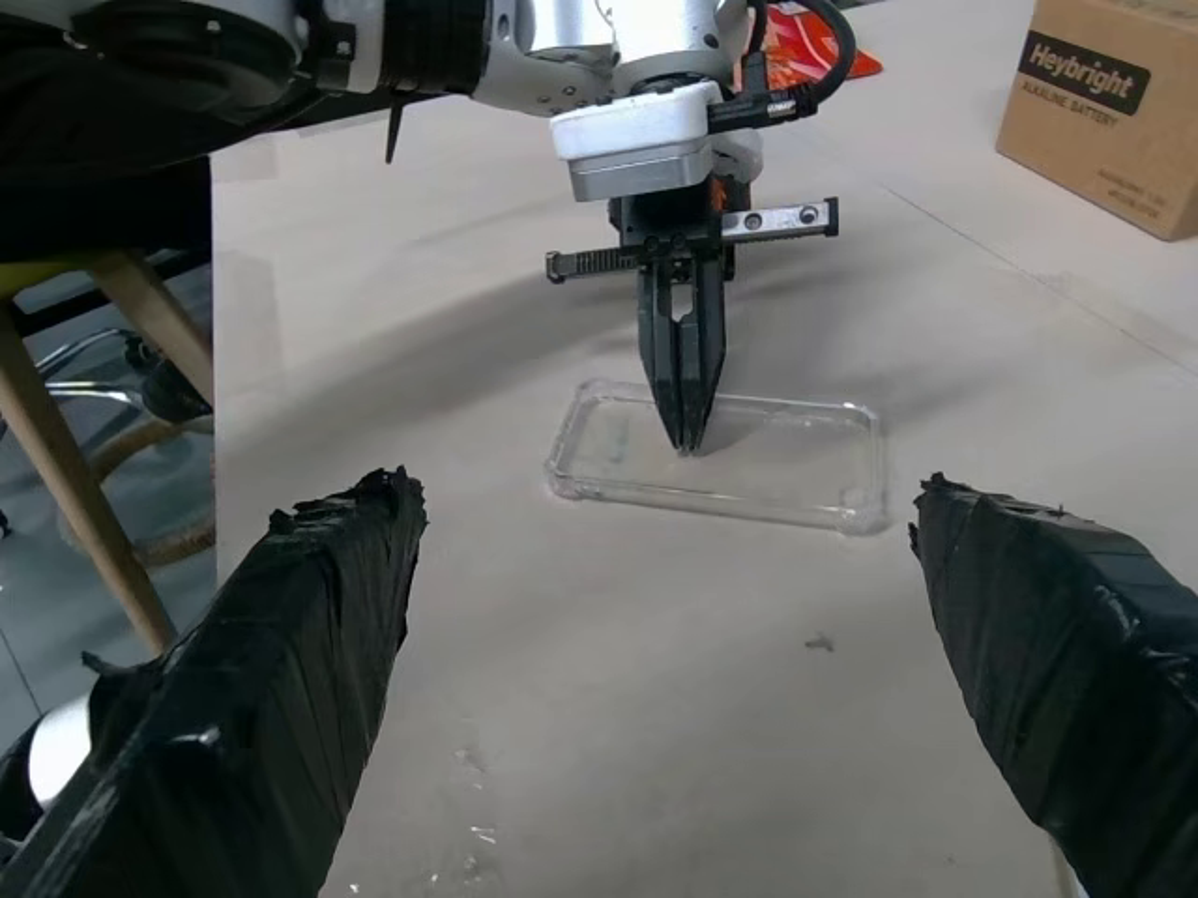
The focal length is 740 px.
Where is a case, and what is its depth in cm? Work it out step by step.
Location: (787, 459)
Opposite edges: (558, 432), (887, 474)
Size in the image = √((887 − 558)² + (474 − 432)²) = 332 px
Real size ≈ 12.6 cm
Depth = focal length × real size / size in the image = 740 × 12.6 / 332 = 28.1 cm
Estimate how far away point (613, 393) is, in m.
0.313
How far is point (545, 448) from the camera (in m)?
0.296
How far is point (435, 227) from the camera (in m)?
0.436
